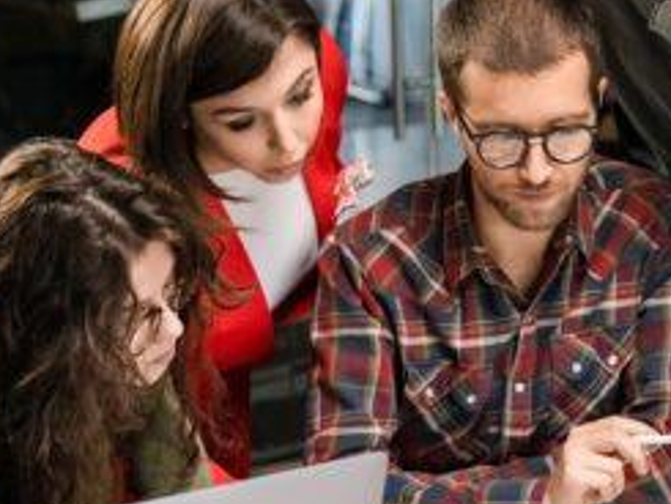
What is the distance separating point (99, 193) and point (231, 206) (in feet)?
1.33

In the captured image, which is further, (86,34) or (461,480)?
(86,34)

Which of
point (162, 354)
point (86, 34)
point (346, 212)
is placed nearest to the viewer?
point (162, 354)

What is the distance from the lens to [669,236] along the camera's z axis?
2283mm

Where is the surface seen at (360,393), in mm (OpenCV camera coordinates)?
(24, 139, 2144)

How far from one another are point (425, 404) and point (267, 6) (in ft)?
1.44

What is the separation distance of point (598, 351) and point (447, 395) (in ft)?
0.54

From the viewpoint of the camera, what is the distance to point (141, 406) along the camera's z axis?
2058 mm

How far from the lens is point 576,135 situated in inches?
83.1

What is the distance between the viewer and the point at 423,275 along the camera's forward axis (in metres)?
2.20

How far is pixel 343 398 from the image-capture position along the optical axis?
2.14 m

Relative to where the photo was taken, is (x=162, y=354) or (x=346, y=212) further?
(x=346, y=212)

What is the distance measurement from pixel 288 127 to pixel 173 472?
0.38 meters

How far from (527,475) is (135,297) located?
45 cm

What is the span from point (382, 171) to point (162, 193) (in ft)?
9.91

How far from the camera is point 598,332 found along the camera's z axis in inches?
87.6

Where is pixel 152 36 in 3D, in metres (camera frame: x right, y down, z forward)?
(-0.18, -0.22, 2.21)

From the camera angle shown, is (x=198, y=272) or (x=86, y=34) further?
(x=86, y=34)

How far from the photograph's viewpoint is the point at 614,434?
200cm

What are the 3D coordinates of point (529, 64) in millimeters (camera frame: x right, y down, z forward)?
(191, -185, 2128)

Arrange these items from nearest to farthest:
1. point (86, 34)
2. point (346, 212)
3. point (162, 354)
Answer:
point (162, 354)
point (346, 212)
point (86, 34)

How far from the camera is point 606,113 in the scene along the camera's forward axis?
8.86ft

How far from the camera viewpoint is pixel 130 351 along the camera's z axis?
1959 millimetres
